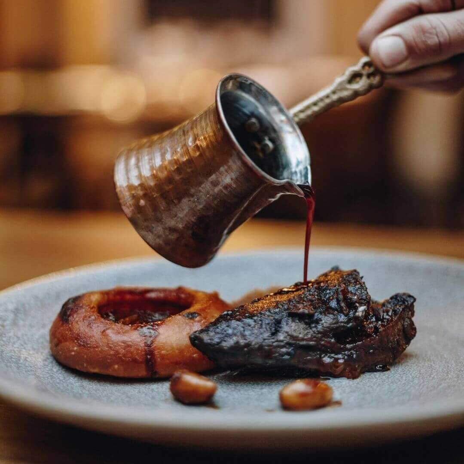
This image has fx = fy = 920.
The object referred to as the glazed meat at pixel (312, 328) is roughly nine centimetres long.
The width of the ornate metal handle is one centimetre.
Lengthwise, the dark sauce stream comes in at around four centimetres.
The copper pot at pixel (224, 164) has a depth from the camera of thirty-eight centimetres.
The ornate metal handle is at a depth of forty-five centimetres.
